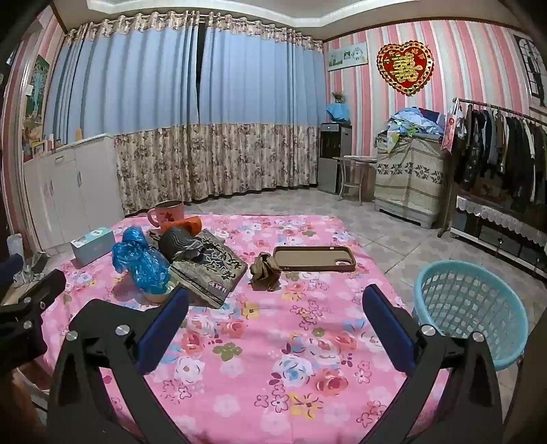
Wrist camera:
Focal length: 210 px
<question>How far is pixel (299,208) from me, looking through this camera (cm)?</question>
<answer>Around 224.3 centimeters.</answer>
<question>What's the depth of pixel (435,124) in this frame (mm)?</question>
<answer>Around 1433 millimeters.</answer>
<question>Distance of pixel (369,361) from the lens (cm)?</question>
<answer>Around 17.5 centimeters.</answer>
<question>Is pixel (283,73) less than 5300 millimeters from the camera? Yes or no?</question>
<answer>Yes.</answer>
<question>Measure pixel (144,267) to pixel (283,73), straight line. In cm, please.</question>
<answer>Around 308.3 centimeters.</answer>
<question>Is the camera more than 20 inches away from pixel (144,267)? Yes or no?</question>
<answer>No.</answer>
